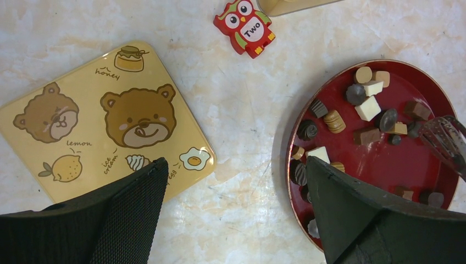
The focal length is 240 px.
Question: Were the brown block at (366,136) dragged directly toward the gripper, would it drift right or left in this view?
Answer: Left

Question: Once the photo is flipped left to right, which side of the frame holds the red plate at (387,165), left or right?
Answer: Left

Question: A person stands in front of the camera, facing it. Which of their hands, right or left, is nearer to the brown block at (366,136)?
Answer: Left

